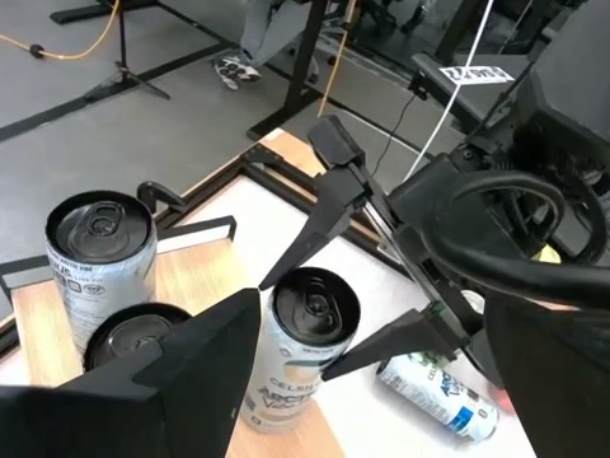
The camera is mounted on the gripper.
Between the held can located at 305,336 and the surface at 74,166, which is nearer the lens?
Closer: the held can located at 305,336
